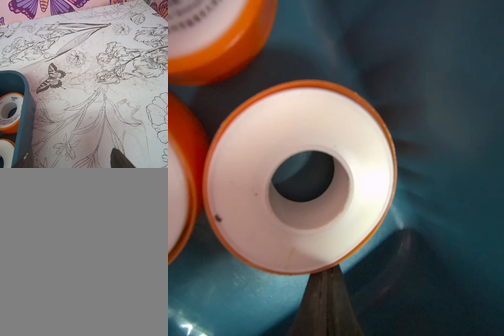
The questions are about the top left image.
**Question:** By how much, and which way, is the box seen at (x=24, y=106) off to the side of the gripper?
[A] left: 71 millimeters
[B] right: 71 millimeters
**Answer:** [A] left: 71 millimeters

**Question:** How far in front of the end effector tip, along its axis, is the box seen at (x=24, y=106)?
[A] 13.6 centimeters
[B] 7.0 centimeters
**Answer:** [B] 7.0 centimeters

